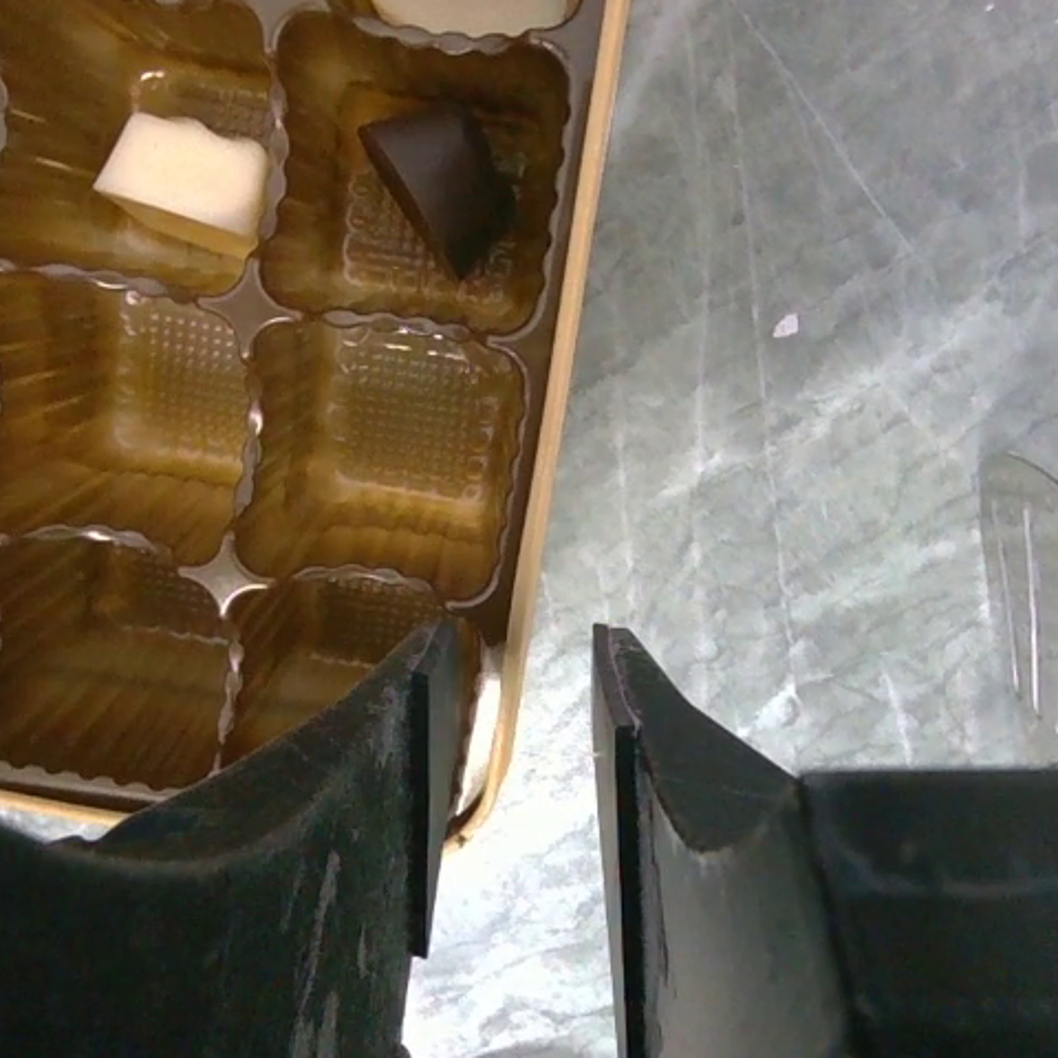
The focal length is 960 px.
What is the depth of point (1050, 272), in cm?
19.2
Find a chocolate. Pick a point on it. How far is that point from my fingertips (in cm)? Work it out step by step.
Where the fingertips would meet: pixel (524, 644), depth ≈ 14.9 cm
Chocolate: pixel (430, 153), depth ≈ 15.2 cm
Ahead = object depth - fingertip depth = 15.2 - 14.9 = 0.3 cm
Right of the fingertips ≈ -1.5 cm
Down from the fingertips ≈ -7.8 cm
Straight-line distance = √(ahead² + right² + down²) = √(0.3² + (-1.5)² + (-7.8)²) = 7.9 cm
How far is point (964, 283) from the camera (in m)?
0.193
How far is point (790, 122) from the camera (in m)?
0.186
